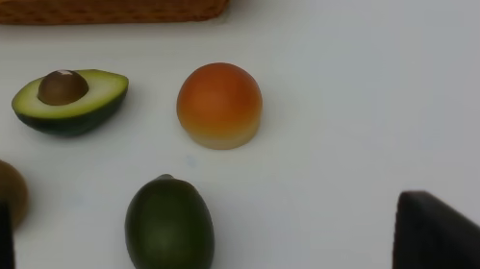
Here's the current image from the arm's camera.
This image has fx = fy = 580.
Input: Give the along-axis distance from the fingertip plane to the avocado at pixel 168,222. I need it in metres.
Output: 0.193
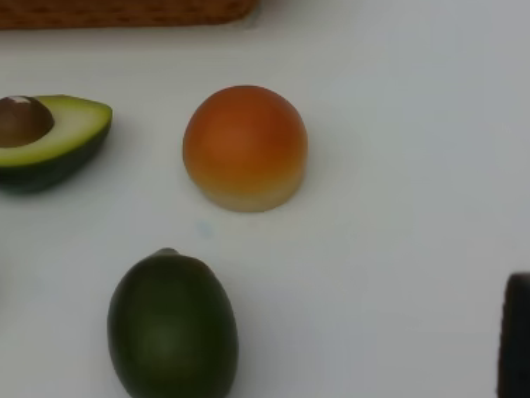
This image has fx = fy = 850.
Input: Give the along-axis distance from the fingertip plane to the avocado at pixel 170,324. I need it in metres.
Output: 0.191
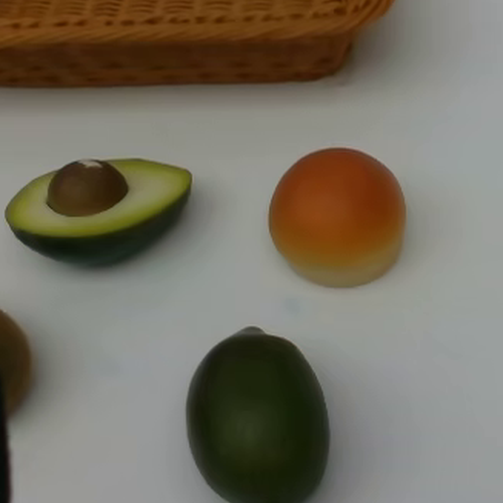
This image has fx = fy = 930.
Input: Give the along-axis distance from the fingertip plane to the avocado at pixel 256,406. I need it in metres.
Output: 0.192
